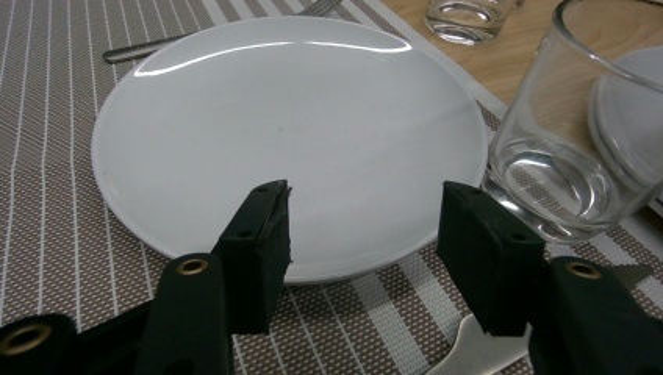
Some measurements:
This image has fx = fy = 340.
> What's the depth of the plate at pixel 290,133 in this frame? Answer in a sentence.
Seen from the camera, the plate at pixel 290,133 lies at a depth of 19.0 centimeters.
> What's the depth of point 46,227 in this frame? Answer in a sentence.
Seen from the camera, point 46,227 lies at a depth of 15.2 centimeters.
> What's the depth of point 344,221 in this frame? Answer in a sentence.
Seen from the camera, point 344,221 lies at a depth of 15.5 centimeters.
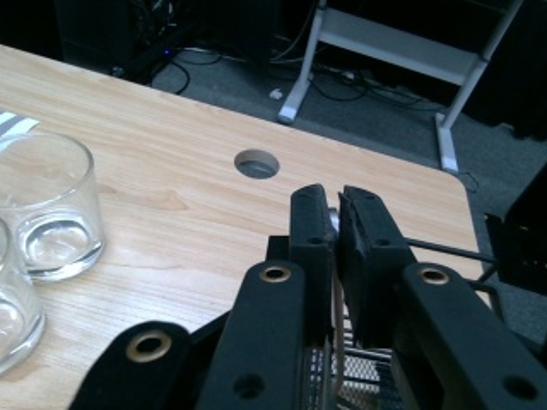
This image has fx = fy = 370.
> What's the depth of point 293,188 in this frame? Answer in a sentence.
Seen from the camera, point 293,188 lies at a depth of 39.3 centimeters.
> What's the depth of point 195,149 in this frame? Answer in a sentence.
Seen from the camera, point 195,149 lies at a depth of 41.0 centimeters.
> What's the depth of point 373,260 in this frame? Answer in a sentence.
Seen from the camera, point 373,260 lies at a depth of 7.5 centimeters.
